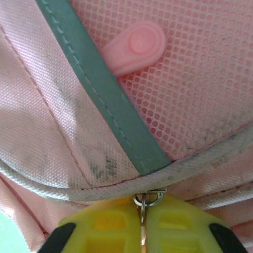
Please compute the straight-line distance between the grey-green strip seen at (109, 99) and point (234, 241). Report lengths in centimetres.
5.4 cm
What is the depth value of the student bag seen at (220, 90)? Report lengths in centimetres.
6.2 cm
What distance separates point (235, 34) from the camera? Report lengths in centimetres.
5.8 cm
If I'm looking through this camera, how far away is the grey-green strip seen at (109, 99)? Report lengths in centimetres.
6.7 cm
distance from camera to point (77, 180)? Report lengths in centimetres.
7.5 cm
